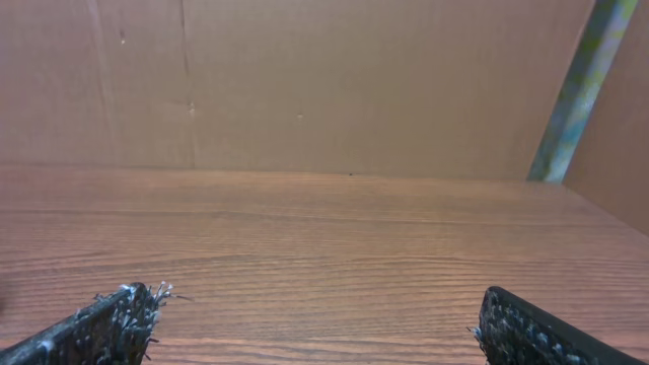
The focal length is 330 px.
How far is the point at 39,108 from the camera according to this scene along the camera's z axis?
56.3 centimetres

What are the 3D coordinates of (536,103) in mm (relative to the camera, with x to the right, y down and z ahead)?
(398, -142, 605)

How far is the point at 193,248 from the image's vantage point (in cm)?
40.5

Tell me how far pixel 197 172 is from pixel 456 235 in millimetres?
451

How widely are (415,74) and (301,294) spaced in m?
0.422

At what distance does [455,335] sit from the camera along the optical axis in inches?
12.24

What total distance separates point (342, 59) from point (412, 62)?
121mm

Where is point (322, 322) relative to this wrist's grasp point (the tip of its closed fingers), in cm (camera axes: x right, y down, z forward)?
(0.1, 10.2, 22.0)

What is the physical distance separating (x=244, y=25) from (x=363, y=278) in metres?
0.428

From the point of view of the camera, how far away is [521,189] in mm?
625

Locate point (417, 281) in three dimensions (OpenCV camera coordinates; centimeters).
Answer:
(10.9, 11.5, 37.5)

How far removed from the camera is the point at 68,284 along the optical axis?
339mm

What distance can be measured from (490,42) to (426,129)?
0.581 ft

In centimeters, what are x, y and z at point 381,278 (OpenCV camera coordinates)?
(6.9, 11.2, 37.7)

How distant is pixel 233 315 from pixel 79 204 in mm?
332

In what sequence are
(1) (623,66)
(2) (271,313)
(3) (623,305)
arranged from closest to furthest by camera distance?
(2) (271,313)
(3) (623,305)
(1) (623,66)

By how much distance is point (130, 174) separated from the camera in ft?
1.910

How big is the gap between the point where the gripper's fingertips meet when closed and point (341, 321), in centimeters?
24.5

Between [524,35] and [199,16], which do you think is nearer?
[199,16]

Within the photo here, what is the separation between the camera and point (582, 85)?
0.598 m

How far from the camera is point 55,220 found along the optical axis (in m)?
0.439

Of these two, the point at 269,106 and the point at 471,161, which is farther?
the point at 471,161

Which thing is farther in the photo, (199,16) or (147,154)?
(147,154)

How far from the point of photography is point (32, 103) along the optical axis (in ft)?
1.835

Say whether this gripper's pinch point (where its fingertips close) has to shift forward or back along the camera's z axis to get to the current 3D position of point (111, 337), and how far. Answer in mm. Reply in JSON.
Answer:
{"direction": "back", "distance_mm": 20}

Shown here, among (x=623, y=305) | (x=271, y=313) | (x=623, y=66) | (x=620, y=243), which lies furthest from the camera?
(x=623, y=66)

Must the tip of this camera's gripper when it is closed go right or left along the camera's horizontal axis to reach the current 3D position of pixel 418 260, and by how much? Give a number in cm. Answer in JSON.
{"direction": "right", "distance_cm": 12.0}
